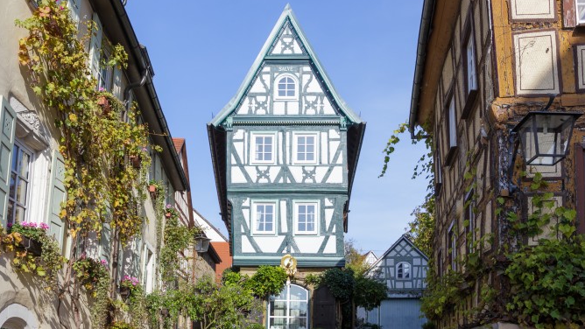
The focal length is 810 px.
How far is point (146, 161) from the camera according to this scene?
1373cm

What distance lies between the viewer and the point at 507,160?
872cm

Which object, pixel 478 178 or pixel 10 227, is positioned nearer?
pixel 10 227

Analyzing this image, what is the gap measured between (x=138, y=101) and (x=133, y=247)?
9.75 feet

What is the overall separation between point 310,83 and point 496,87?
19.2 m

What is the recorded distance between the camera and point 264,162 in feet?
90.3

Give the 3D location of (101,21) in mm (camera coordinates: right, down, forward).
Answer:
(-3033, -2269, 12893)

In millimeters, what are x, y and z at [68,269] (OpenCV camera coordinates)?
(-2824, 1321, 10257)

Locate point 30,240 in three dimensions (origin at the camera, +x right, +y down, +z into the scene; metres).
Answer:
(-2.72, 0.79, 8.44)

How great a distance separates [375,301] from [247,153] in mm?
6938

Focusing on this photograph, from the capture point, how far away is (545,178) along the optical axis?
8636mm

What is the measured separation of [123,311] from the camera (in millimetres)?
13629

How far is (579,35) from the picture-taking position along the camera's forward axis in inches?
353

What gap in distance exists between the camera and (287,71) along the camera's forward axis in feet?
91.7

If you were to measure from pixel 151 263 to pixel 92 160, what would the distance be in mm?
7336

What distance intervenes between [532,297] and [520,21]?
3103 millimetres

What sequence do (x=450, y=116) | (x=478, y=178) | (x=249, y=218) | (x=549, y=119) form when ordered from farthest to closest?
(x=249, y=218) > (x=450, y=116) > (x=478, y=178) > (x=549, y=119)

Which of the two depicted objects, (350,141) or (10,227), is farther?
(350,141)

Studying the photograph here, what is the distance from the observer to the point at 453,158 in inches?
492

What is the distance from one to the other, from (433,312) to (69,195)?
6.08 m

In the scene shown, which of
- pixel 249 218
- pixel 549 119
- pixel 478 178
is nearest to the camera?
pixel 549 119

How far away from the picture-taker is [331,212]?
88.6 ft
